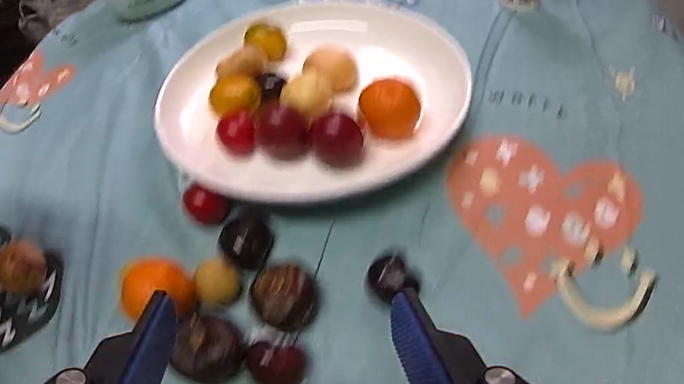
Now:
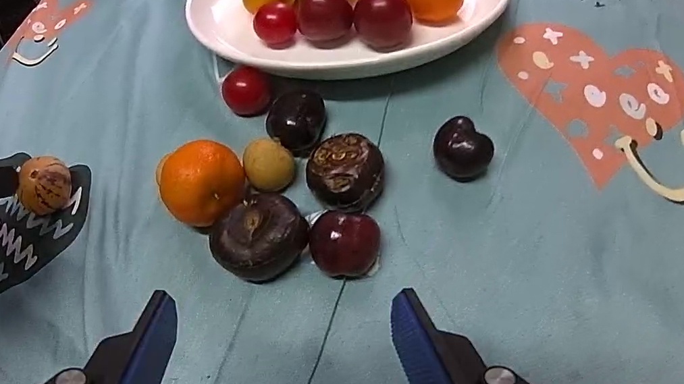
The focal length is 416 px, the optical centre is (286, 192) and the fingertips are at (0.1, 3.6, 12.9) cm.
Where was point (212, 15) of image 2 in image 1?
[179, 117]
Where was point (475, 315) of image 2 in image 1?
out of view
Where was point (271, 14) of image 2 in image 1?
[232, 126]
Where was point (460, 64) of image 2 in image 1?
[406, 186]
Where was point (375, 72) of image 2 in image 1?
[319, 201]
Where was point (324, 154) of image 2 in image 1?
[263, 284]
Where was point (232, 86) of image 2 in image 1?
[191, 197]
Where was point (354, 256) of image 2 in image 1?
[281, 378]
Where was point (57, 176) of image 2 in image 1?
[33, 263]
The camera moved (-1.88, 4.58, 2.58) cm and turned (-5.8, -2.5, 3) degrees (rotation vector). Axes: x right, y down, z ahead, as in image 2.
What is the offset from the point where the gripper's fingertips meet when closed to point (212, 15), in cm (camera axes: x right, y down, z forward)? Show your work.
Match in image 1: (179, 117)
Lens distortion: too large to triangulate
Estimated depth ≈ 30.6 cm
Right of the camera ≈ -5.9 cm
Down from the camera ≈ -14.0 cm
Offset = (right, down, depth) - fingertips = (-5.9, -14.0, 30.6) - (0.1, 3.6, 12.9) = (-6.0, -17.6, 17.7) cm
If I closed now, would that point be between the fingertips? no
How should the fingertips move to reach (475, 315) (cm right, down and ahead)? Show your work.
Match in image 1: out of view, so can't triangulate
Estimated depth ≈ 16.6 cm
Right of the camera ≈ 8.5 cm
Down from the camera ≈ 5.5 cm
Offset = (right, down, depth) - fingertips = (8.5, 5.5, 16.6) - (0.1, 3.6, 12.9) = (8.4, 1.9, 3.7) cm
If I closed now, would that point be between the fingertips? no
